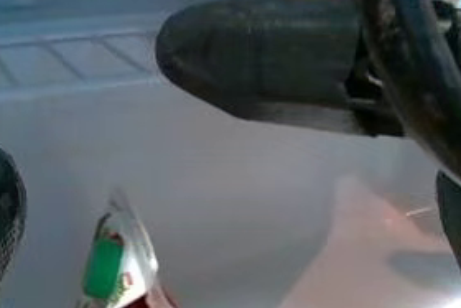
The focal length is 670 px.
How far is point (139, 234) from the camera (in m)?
0.342
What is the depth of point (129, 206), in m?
0.360
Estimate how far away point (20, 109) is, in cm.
31.1
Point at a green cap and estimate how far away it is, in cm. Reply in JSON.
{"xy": [104, 261], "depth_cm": 34.2}
